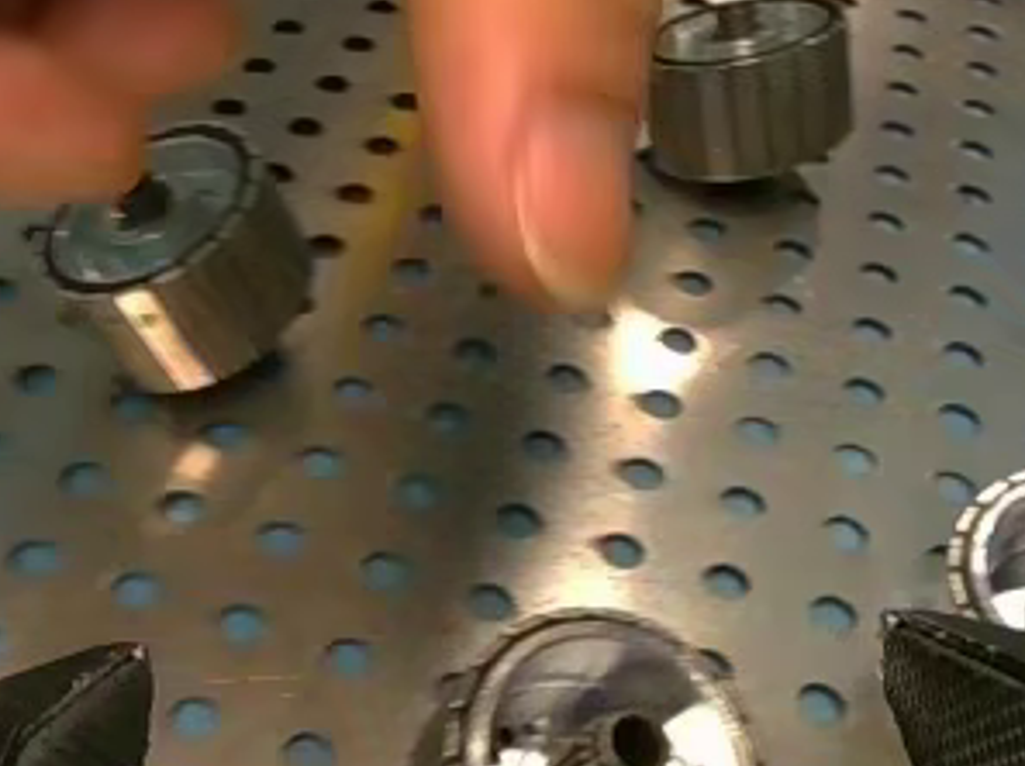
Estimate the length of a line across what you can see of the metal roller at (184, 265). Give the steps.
Real span ~ 3.5 cm
Opposite edges: (97, 334), (277, 194)
Apparent span = sqrt((277 - 97)**2 + (334 - 194)**2) = 228 px
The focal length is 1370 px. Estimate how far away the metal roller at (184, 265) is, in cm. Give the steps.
Depth = focal length * real span / apparent span = 1370 * 3.5 / 228 = 21.0 cm
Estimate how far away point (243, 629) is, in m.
0.189
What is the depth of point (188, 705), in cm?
18.1
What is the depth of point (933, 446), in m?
0.218
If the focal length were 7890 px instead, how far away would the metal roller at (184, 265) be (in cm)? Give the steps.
Depth = focal length * real span / apparent span = 7890 * 3.5 / 228 = 121.1 cm
